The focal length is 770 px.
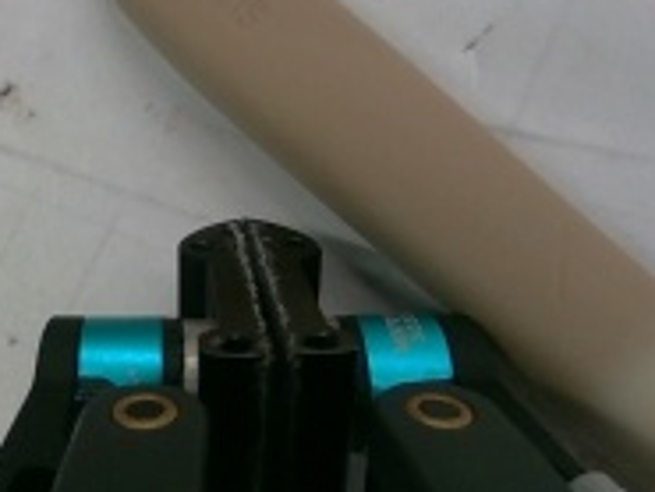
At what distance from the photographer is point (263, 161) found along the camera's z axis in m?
0.120

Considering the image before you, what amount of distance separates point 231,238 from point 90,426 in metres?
0.035

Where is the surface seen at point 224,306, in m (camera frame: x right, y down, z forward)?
(-0.011, 0.006, 0.078)

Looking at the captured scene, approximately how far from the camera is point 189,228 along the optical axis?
120 millimetres

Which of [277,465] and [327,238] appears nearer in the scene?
[277,465]

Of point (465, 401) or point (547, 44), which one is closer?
point (465, 401)

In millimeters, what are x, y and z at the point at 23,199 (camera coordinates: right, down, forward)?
(-56, -9, 133)

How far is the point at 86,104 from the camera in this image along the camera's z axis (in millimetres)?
136

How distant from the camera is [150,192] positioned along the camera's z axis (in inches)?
4.91

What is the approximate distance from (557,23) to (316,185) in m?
0.045

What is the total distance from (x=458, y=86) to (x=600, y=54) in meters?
0.018

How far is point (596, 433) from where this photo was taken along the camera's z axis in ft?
0.260

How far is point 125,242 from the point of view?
0.123 m

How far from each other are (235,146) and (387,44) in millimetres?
28

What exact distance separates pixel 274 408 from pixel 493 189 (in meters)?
0.033

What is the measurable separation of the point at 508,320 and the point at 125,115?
0.262ft

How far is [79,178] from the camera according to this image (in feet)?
0.429

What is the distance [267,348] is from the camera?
0.242 feet

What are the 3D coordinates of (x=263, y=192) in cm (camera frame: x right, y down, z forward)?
(-1.0, -0.8, 11.8)

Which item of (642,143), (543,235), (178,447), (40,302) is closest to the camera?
(178,447)

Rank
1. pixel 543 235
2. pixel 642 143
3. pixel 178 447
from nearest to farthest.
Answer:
pixel 178 447 < pixel 543 235 < pixel 642 143

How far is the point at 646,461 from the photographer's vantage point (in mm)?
76

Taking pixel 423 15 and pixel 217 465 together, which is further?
pixel 423 15
